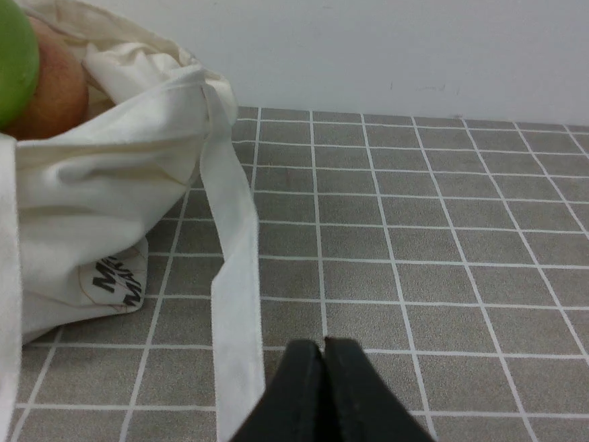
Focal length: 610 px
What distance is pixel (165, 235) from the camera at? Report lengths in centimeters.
Relative to the camera, pixel (165, 235) sits at a depth of 37.0cm.
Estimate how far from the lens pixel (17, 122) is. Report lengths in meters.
The range from the camera to pixel (17, 122) is 0.302m.
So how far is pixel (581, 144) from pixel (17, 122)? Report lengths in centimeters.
The estimated distance from pixel (17, 122) to pixel (581, 144) is 44.3cm.
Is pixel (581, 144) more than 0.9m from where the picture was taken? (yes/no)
no
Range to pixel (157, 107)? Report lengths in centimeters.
Relative to the camera, pixel (157, 107) sits at a depth of 27.7cm.
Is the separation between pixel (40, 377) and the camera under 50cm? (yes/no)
yes
